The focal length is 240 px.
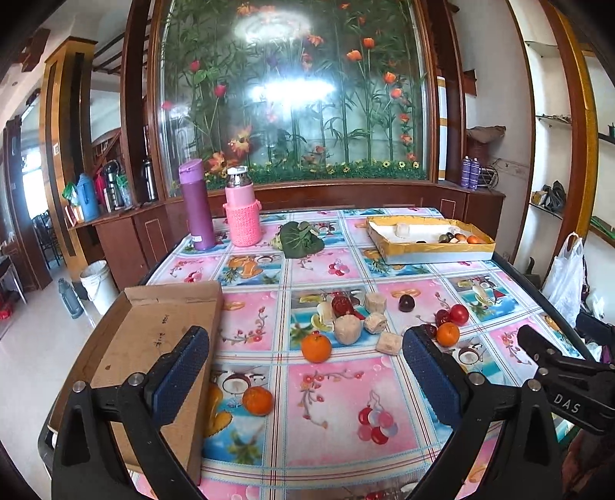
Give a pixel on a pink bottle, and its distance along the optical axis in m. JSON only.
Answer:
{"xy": [242, 214], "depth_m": 0.517}

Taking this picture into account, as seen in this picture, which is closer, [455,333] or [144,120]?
[455,333]

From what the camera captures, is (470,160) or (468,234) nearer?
(468,234)

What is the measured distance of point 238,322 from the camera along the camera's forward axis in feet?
1.09

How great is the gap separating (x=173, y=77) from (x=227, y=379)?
171.1 centimetres

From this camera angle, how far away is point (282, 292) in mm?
389

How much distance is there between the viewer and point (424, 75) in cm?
106.6

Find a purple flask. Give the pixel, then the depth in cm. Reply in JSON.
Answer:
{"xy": [197, 206], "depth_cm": 51.3}

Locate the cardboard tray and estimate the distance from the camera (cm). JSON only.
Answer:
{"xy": [154, 339], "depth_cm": 28.5}

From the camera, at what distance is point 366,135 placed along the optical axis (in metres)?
1.32

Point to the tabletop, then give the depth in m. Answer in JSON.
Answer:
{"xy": [327, 400], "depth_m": 0.216}

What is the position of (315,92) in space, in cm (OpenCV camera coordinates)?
(5.3, -99.9, 116.1)

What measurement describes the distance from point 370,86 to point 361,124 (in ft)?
0.89

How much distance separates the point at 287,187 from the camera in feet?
4.37

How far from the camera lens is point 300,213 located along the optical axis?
70.1cm

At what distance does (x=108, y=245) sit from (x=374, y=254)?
1741 mm

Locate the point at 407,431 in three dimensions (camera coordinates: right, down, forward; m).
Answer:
(0.099, 0.168, 0.169)

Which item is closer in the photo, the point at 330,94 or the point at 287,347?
the point at 287,347

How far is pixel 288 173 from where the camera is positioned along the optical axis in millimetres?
1383

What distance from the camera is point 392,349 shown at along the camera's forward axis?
0.824ft

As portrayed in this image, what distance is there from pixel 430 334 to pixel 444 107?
172.1 centimetres
